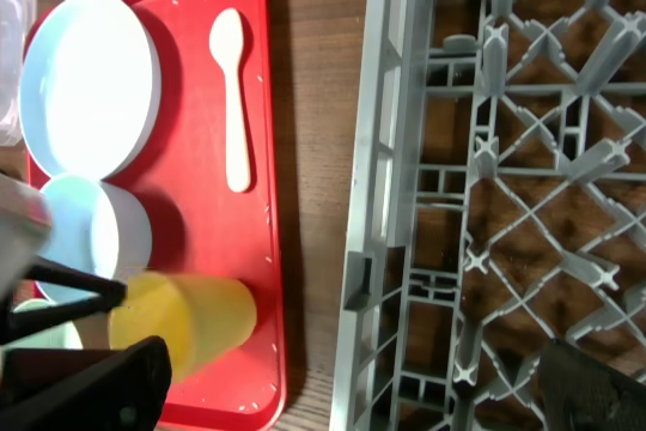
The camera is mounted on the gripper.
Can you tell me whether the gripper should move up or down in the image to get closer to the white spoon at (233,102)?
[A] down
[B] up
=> B
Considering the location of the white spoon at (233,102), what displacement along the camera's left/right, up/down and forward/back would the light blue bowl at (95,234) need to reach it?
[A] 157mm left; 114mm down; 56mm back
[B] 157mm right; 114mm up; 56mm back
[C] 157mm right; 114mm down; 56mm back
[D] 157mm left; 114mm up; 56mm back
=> B
